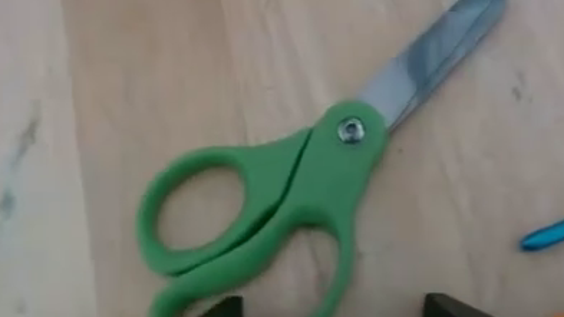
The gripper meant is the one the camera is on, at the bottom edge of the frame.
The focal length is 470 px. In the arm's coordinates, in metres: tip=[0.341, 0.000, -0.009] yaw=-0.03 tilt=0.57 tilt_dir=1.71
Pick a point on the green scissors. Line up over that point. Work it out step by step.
Green scissors: at (283, 231)
Where the gripper would land: (331, 309)
Gap right in the picture ≈ -0.012 m
Gap up in the picture ≈ 0.018 m
Picture right, in the arm's axes = (cos(yaw), sin(yaw)) = (cos(-0.03), sin(-0.03)) = (1.000, -0.030)
Picture up, in the arm's axes = (-sin(yaw), cos(yaw)) = (0.030, 1.000)
Move = gap right × picture right + gap up × picture up = -0.012 × (1.000, -0.030) + 0.018 × (0.030, 1.000) = (-0.011, 0.018) m
New position = tip + move = (0.341, 0.000) + (-0.011, 0.018) = (0.330, 0.018) m
Distance to move = √((-0.011)² + 0.018²) = 0.021 m
Lined up to begin with (within 0.02 m)? 0.021 ≥ 0.02, so no
